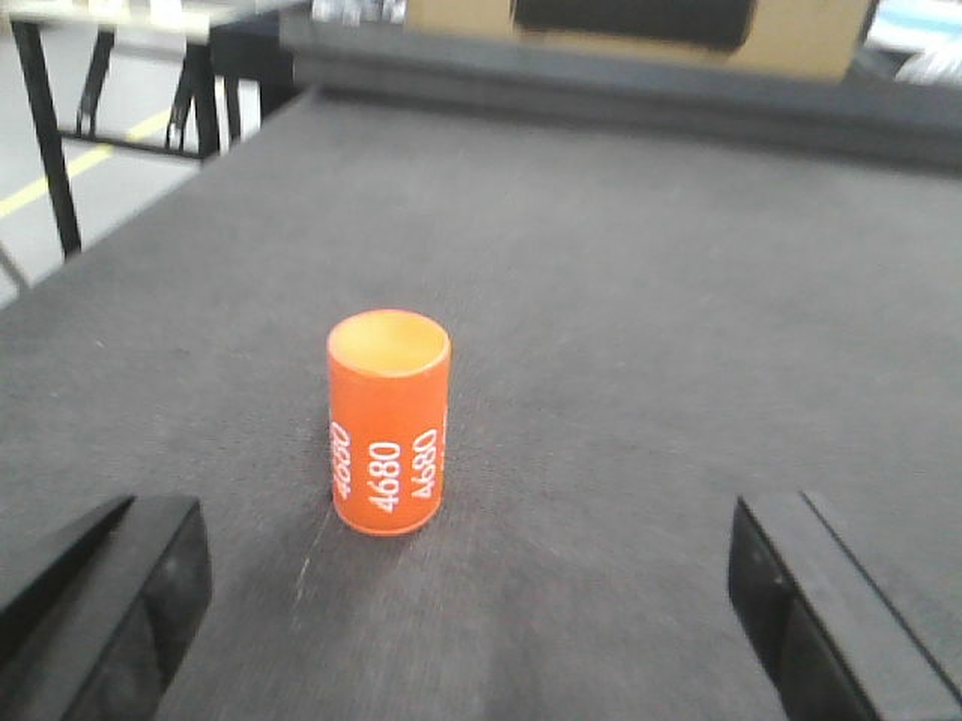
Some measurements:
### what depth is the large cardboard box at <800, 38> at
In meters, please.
0.743 m

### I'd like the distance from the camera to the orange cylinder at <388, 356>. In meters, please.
0.259 m

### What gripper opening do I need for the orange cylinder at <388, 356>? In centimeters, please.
4.2 cm

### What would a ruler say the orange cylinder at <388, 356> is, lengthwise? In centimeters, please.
8.7 cm

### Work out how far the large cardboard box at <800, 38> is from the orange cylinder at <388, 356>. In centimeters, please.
67.3 cm

